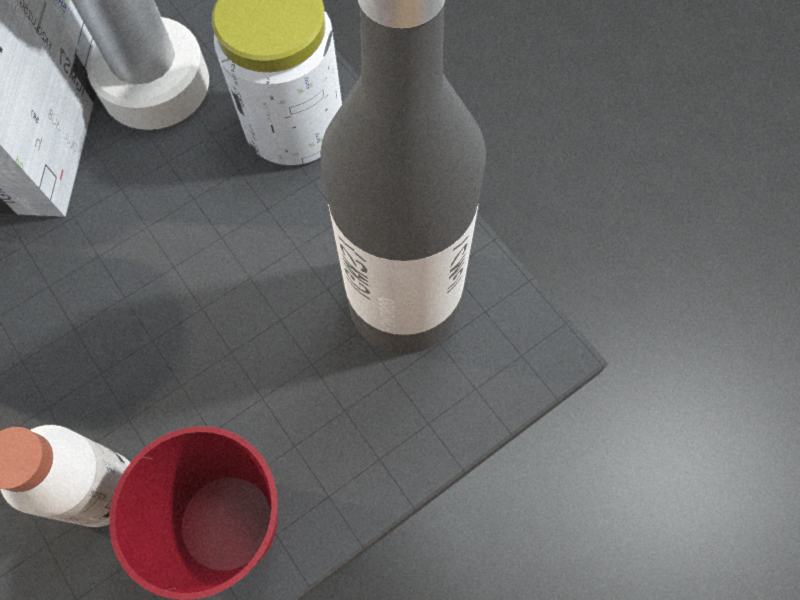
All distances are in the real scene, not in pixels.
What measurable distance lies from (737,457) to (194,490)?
110.8 centimetres

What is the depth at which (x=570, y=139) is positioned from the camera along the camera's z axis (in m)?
1.54

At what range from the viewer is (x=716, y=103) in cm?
156.7

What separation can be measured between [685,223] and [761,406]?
374 millimetres

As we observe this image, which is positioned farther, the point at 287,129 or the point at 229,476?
the point at 287,129

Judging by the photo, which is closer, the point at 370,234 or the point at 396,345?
the point at 370,234

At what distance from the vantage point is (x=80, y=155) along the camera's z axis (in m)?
0.56

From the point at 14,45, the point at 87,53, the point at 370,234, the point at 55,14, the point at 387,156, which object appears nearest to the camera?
the point at 387,156

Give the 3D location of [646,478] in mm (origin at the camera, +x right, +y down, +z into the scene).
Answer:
(423, 306, 1286)

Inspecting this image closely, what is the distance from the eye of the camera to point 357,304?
0.45 m

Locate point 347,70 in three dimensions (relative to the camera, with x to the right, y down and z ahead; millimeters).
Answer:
(-41, -180, 588)

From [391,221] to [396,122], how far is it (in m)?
0.05

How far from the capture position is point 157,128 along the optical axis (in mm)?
565

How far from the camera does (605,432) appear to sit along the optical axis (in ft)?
4.32

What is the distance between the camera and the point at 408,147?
11.83 inches

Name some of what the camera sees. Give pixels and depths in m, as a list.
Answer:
- jar (279, 74): 0.461 m
- cup (193, 513): 0.462 m

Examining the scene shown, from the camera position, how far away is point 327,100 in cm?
50.6

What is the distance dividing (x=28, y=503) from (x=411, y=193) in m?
0.25
